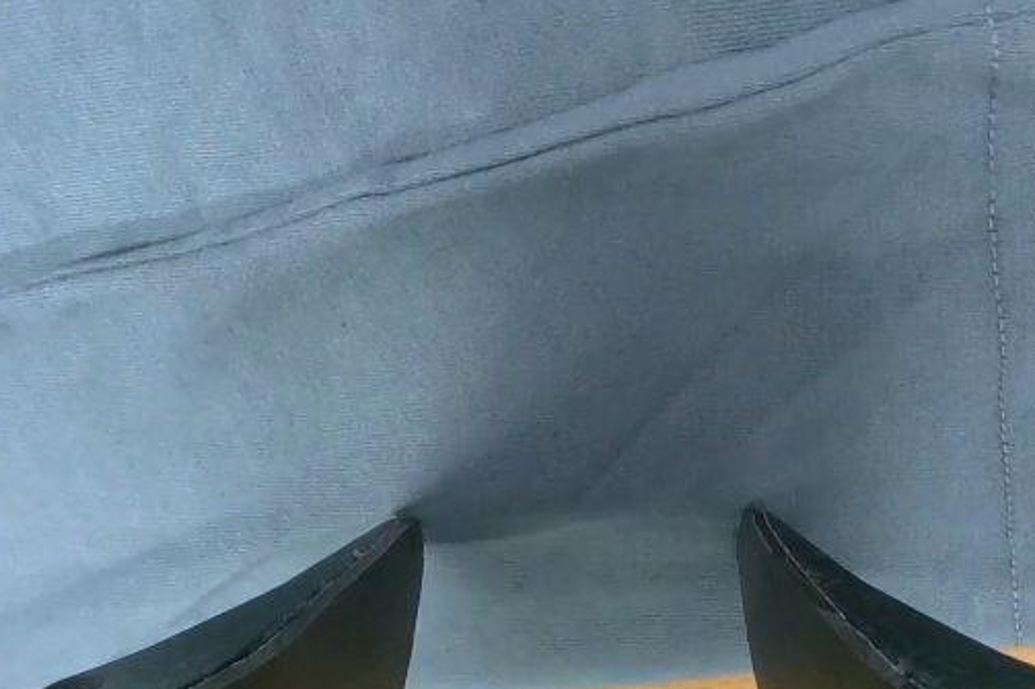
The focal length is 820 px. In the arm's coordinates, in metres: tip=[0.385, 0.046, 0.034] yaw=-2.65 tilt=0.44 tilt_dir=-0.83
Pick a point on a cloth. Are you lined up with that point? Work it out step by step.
Cloth: at (562, 239)
Spot straight below the gripper: (582, 519)
Error right in the image ~ -0.002 m
Error up in the image ~ 0.053 m
Image right, in the arm's axes = (cos(yaw), sin(yaw)) = (cos(-2.65), sin(-2.65)) = (-0.882, -0.472)
Image up, in the arm's axes = (-sin(yaw), cos(yaw)) = (0.472, -0.882)
Move = error right * image right + error up * image up = -0.002 * (-0.882, -0.472) + 0.053 * (0.472, -0.882) = (0.027, -0.046) m
Goal = tip + move = (0.385, 0.046) + (0.027, -0.046) = (0.412, 0.000) m
Length of the move = sqrt(0.027**2 + (-0.046)**2) = 0.053 m
Lined up (within 0.02 m)? 0.053 >= 0.02, so no
